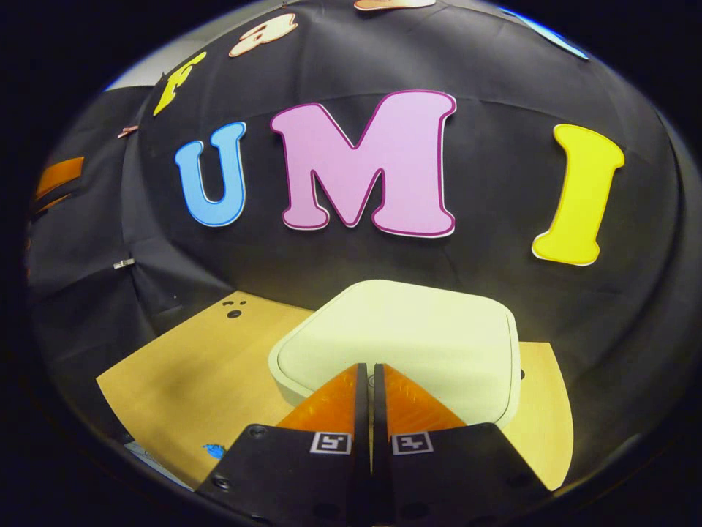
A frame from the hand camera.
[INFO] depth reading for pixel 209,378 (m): 0.451
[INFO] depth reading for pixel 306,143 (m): 0.381
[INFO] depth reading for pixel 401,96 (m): 0.279
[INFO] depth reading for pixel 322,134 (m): 0.361
